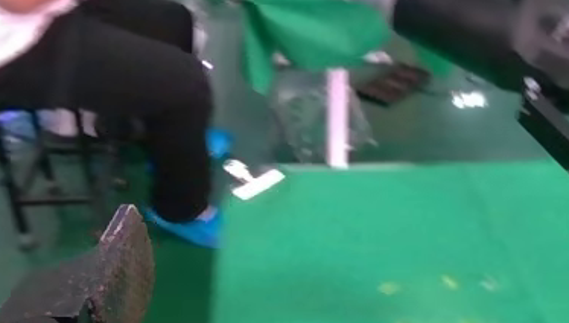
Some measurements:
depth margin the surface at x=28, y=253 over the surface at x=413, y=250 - 1146 mm
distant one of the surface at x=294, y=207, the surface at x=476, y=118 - The surface at x=476, y=118
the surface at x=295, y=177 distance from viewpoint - 920 mm
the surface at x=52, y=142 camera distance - 2147 mm
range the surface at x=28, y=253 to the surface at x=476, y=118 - 1499 mm
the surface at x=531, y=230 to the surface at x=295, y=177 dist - 318 mm
